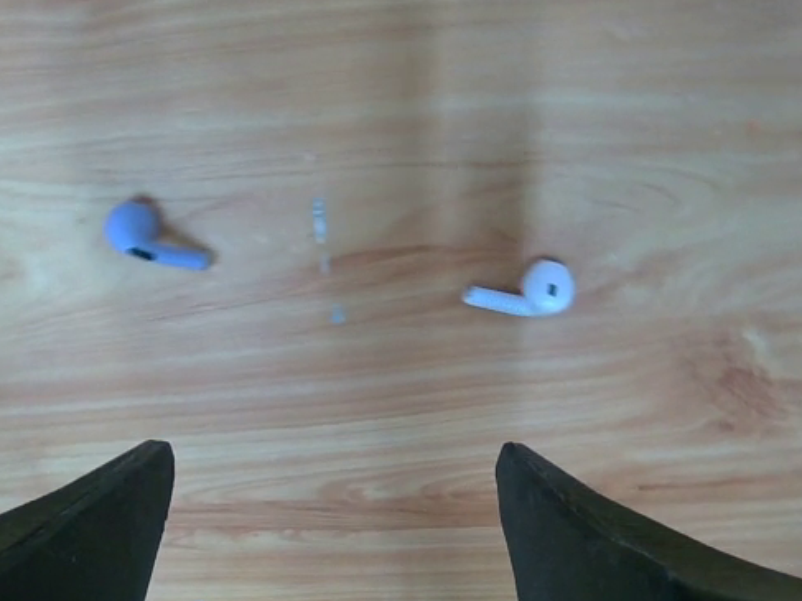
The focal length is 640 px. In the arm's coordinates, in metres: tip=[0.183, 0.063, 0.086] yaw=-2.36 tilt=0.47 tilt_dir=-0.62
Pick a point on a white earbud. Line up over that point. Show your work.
White earbud: pixel (547, 295)
Spot straight below the gripper: (361, 345)
Gap right in the image ≈ 0.059 m
Gap up in the image ≈ 0.022 m
Image right, in the arm's axes = (cos(yaw), sin(yaw)) = (cos(-2.36), sin(-2.36)) = (-0.710, -0.704)
Image up, in the arm's axes = (-sin(yaw), cos(yaw)) = (0.704, -0.710)
Move = gap right × image right + gap up × image up = 0.059 × (-0.710, -0.704) + 0.022 × (0.704, -0.710) = (-0.026, -0.057) m
New position = tip + move = (0.183, 0.063) + (-0.026, -0.057) = (0.157, 0.006) m
Length of the move = √((-0.026)² + (-0.057)²) = 0.063 m
Lined up before moving (within 0.02 m)? 0.063 ≥ 0.02, so no
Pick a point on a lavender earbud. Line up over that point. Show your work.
Lavender earbud: pixel (132, 224)
Spot straight below the gripper: (361, 345)
Gap right in the image ≈ -0.070 m
Gap up in the image ≈ 0.041 m
Image right, in the arm's axes = (cos(yaw), sin(yaw)) = (cos(-2.36), sin(-2.36)) = (-0.710, -0.704)
Image up, in the arm's axes = (-sin(yaw), cos(yaw)) = (0.704, -0.710)
Move = gap right × image right + gap up × image up = -0.070 × (-0.710, -0.704) + 0.041 × (0.704, -0.710) = (0.079, 0.020) m
New position = tip + move = (0.183, 0.063) + (0.079, 0.020) = (0.262, 0.083) m
Length of the move = √(0.079² + 0.020²) = 0.081 m
Lined up before moving (within 0.02 m)? 0.081 ≥ 0.02, so no
